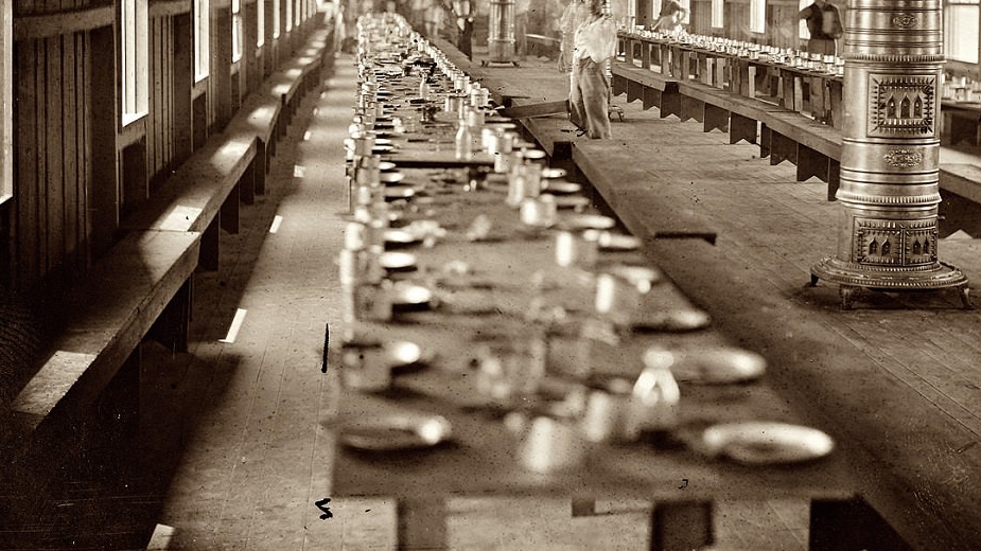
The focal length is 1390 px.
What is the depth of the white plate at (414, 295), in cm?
444.9
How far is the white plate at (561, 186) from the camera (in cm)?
587.1
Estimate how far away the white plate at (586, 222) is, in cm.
532.4
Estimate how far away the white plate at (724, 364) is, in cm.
449.2
